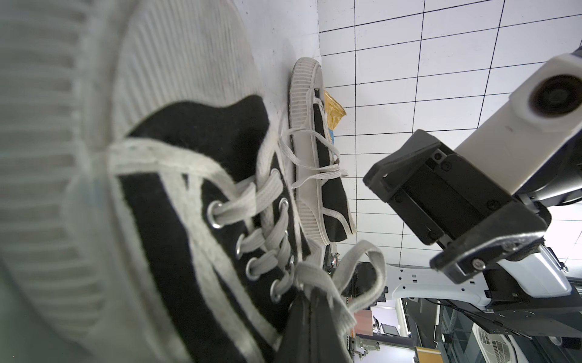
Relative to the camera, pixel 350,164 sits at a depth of 67.6 cm.
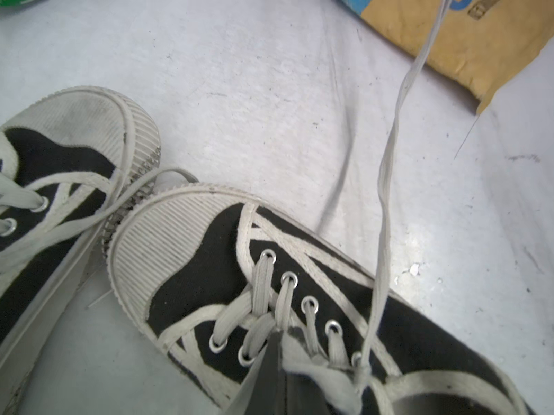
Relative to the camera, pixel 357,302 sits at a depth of 11.0 cm.
